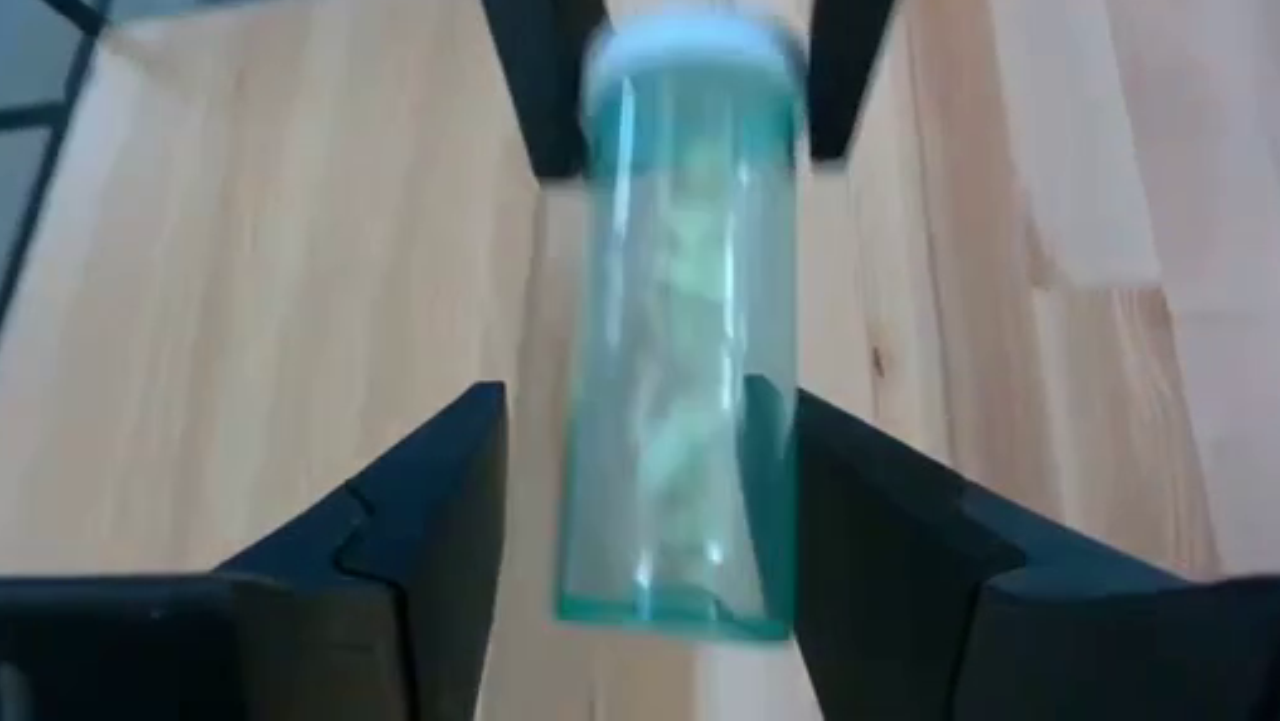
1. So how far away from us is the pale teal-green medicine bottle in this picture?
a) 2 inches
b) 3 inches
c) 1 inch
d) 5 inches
b
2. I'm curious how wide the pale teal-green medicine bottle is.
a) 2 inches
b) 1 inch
b
